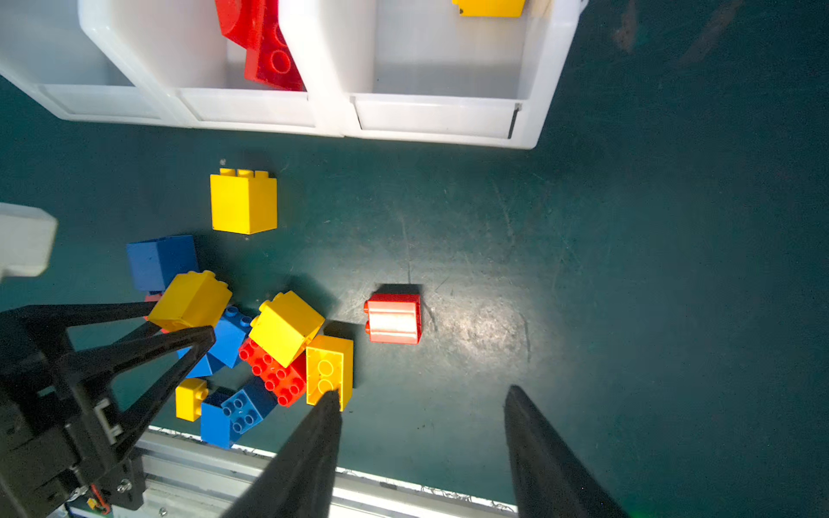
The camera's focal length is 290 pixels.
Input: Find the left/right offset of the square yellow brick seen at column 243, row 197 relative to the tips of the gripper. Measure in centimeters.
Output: 12.2 to the left
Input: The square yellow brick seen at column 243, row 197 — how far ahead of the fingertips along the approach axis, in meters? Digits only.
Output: 0.142
